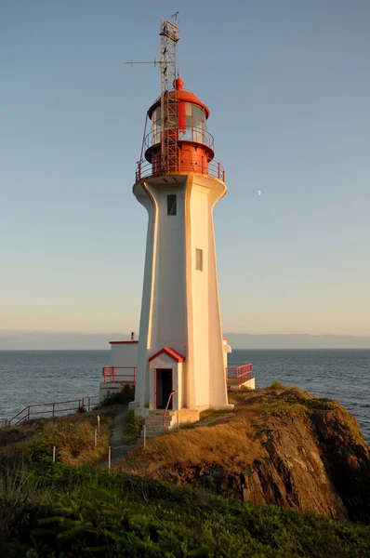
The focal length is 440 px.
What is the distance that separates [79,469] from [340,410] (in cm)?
1415

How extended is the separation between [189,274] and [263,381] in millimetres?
50121

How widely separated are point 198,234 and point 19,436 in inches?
457

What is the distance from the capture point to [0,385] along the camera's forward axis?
64062mm

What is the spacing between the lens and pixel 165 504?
698 centimetres

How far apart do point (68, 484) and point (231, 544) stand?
12.4ft

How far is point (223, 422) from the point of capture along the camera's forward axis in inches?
652

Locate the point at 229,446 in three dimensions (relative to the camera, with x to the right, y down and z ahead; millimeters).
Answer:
(1372, 5212, 13648)

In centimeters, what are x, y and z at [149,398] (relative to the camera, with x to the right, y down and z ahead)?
(-154, 514, 1891)

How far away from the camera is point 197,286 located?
19500mm

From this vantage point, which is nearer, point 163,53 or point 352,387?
point 163,53

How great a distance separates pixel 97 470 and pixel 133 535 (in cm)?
438

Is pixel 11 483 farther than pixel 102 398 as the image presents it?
No

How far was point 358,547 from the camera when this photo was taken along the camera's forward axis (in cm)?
697

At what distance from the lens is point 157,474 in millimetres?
11367

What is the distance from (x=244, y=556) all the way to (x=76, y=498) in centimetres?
223

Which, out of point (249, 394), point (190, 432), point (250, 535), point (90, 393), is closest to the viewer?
point (250, 535)

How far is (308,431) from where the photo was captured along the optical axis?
17.6 m

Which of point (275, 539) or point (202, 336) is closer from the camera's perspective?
point (275, 539)

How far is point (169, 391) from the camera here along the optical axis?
19375mm

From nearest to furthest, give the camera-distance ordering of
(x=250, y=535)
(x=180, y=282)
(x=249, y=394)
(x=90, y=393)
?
(x=250, y=535) < (x=180, y=282) < (x=249, y=394) < (x=90, y=393)

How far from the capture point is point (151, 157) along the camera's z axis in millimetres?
20234

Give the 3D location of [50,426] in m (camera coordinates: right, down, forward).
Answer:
(-5.43, 5.96, 17.77)
